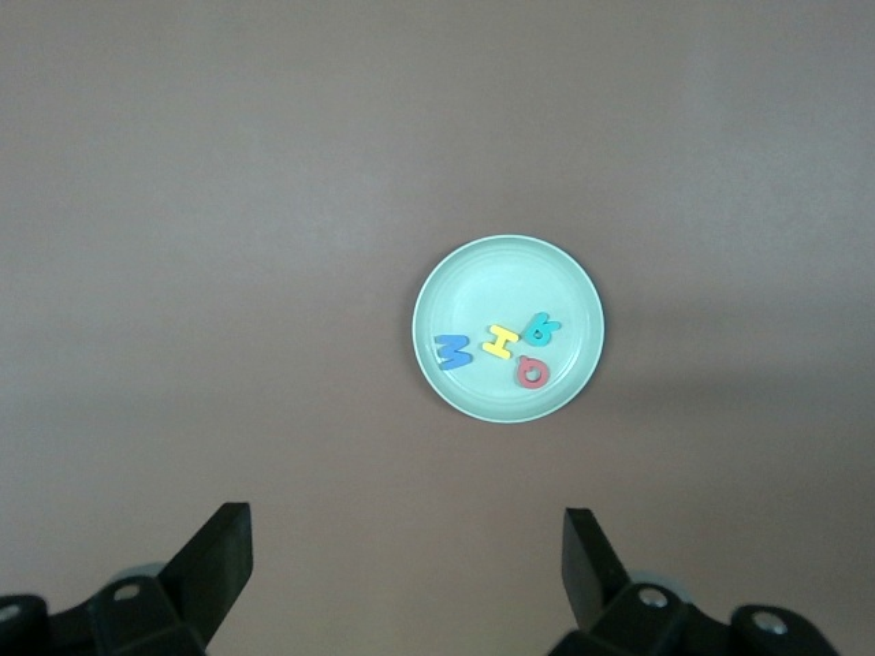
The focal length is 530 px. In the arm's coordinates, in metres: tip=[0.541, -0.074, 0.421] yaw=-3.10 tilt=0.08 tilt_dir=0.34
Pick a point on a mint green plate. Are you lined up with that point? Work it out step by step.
Mint green plate: at (514, 283)
Going straight down, the gripper lands at: (463, 347)
Error right in the image ≈ 0.056 m
Error up in the image ≈ 0.068 m
Image right, in the arm's axes = (cos(yaw), sin(yaw)) = (cos(-3.10), sin(-3.10)) = (-0.999, -0.042)
Image up, in the arm's axes = (-sin(yaw), cos(yaw)) = (0.042, -0.999)
Move = error right * image right + error up * image up = 0.056 * (-0.999, -0.042) + 0.068 * (0.042, -0.999) = (-0.053, -0.070) m
Target = tip + move = (0.541, -0.074) + (-0.053, -0.070) = (0.488, -0.144) m
Distance to move = sqrt((-0.053)^2 + (-0.070)^2) = 0.088 m
Lined up (within 0.02 m)? 0.088 >= 0.02, so no
